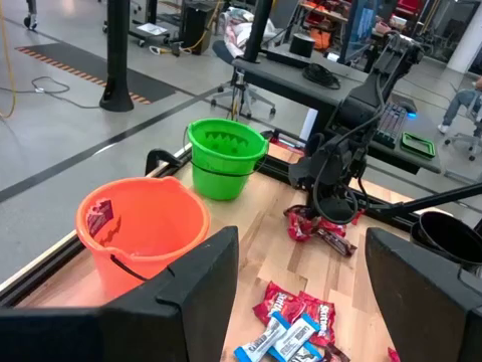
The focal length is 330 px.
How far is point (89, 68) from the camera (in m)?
3.152
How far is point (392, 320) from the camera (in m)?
0.089
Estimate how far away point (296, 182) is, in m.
0.632
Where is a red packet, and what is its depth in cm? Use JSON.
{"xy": [281, 302], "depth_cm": 52.7}
